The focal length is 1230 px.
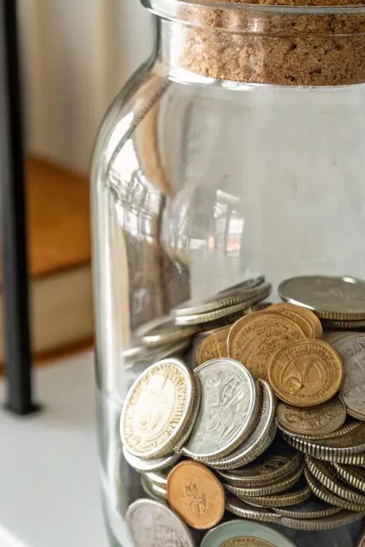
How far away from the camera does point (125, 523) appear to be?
379mm

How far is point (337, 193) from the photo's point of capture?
0.42m

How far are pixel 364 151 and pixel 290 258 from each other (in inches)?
2.0

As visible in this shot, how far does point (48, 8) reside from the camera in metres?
0.68

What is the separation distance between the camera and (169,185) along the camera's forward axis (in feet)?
1.28

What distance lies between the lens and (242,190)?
0.41 metres

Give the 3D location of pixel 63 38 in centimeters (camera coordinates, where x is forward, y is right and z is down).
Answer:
(68, -6, -13)

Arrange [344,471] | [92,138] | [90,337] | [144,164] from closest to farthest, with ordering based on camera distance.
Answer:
1. [344,471]
2. [144,164]
3. [90,337]
4. [92,138]

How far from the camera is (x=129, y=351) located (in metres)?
0.41

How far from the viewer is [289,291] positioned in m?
0.37

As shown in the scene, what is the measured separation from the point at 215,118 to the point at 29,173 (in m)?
0.27

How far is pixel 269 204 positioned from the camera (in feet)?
1.40

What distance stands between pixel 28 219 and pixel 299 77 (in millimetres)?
280

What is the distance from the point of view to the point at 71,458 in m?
0.47

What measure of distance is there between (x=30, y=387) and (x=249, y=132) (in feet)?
0.50

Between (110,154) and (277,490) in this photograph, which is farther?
(110,154)

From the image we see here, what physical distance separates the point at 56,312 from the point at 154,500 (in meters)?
0.20

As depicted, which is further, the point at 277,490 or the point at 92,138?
the point at 92,138

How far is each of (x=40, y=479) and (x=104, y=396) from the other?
0.06 meters

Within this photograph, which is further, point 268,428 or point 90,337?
point 90,337

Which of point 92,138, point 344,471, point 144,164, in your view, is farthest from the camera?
point 92,138

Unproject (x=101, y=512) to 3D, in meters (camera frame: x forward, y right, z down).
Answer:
(0.43, -0.03, 0.08)

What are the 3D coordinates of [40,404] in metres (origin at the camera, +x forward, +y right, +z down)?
(0.51, -0.06, 0.05)
